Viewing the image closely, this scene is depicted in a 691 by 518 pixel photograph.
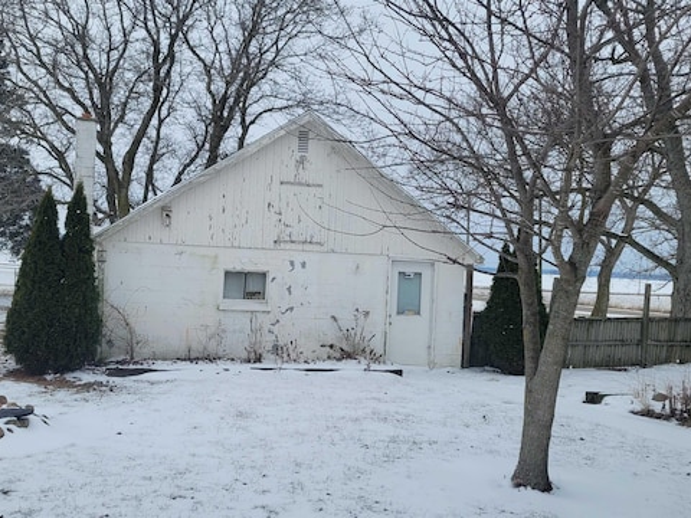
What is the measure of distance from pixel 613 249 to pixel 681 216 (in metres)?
6.78

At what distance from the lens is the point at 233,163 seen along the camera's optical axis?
12.6 m

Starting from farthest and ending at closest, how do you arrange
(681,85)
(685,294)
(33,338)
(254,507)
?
1. (685,294)
2. (33,338)
3. (681,85)
4. (254,507)

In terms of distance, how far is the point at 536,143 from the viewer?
19.2ft

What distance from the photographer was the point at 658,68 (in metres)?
5.77

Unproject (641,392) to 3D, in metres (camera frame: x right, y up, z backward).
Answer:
(4.33, -1.95, -10.16)

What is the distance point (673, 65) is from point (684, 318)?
12486 millimetres

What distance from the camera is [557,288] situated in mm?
5644

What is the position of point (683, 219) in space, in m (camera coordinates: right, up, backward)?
(8.14, 0.96, -16.79)

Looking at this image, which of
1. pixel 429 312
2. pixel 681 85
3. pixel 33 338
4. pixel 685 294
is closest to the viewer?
pixel 681 85

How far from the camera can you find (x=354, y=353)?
42.9 feet

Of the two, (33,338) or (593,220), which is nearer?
(593,220)

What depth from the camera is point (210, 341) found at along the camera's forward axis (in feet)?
41.2

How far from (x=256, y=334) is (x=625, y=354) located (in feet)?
26.4

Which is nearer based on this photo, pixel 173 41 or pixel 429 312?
pixel 429 312

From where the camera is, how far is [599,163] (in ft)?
17.1

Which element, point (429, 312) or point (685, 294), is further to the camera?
point (685, 294)

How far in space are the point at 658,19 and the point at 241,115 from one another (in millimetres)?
19160

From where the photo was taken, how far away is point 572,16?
5.29m

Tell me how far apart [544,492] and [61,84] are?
63.7 ft

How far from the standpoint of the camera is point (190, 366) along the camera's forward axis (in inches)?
462

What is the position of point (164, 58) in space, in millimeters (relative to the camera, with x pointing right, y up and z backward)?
(-5862, 6513, -21649)

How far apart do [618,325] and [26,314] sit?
38.6 ft
